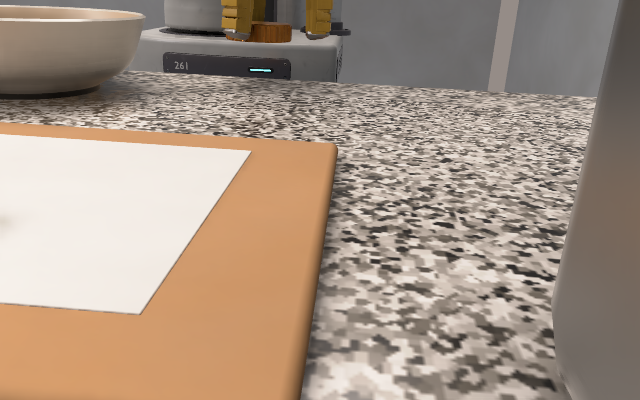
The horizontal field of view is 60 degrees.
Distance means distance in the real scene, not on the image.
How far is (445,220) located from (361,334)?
87 mm

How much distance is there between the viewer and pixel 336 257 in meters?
0.180

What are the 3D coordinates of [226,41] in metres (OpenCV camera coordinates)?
(-0.129, -0.219, 0.760)

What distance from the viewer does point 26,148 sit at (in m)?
0.246

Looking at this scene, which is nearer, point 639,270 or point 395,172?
point 639,270

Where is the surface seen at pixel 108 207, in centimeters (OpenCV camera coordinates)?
(-7.2, 0.3, 18.8)

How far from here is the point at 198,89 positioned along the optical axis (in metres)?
0.451

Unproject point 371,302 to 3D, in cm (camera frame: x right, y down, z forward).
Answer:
(1.4, 2.9, 15.5)

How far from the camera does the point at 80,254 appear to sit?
15.5cm

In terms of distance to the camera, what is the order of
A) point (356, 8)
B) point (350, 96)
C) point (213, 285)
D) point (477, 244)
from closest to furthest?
point (213, 285)
point (477, 244)
point (350, 96)
point (356, 8)

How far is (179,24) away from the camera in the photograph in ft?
2.643

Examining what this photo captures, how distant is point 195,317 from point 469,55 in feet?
12.398

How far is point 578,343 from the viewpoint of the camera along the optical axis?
9.9 centimetres

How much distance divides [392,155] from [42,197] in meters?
0.172

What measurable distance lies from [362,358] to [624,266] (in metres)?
0.065

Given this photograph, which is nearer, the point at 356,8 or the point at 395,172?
the point at 395,172

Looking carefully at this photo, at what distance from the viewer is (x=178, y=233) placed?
0.561ft

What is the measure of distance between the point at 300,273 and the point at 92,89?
33.3 centimetres

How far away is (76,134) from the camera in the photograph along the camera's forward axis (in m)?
0.276

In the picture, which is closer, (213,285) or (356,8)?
(213,285)

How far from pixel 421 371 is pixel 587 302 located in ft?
0.146

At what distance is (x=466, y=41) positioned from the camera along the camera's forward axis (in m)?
3.604

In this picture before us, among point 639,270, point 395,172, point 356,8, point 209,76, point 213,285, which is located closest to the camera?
point 639,270
